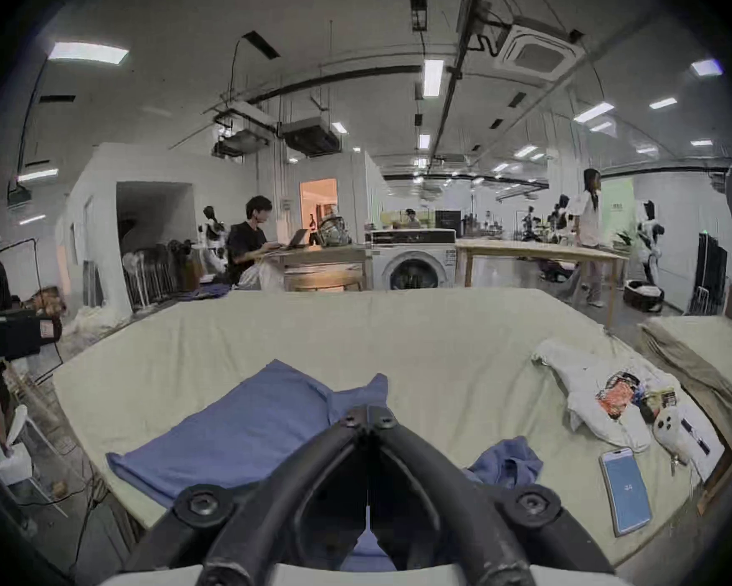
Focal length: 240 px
Prompt: Estimate how far from the lens the spot at column 450, row 165 is. Give it in meters. Digits only.
Response: 7.39

Prompt: Estimate how far from the lens the spot at column 233, row 169 is. Give it in meters. Digits only.
Response: 5.18

Prompt: Estimate how far from the lens the spot at column 464, row 154 is. Give it in meters. Digits only.
Response: 7.15

Prompt: Estimate how far from the lens the spot at column 179, row 200 is. Give it in meters. Digits only.
Response: 4.11

Prompt: Estimate how far from the lens the spot at column 254, row 295 is. Give it in meters. Digits only.
Response: 1.20

Prompt: Estimate how far from the lens the spot at column 233, row 400 is. Give it in meters. Digits only.
Response: 0.41

Prompt: From the viewpoint of this shot, is the spot at column 407, row 96 under 13 m away? Write 1 for yes and 0 for no.
Response: 1

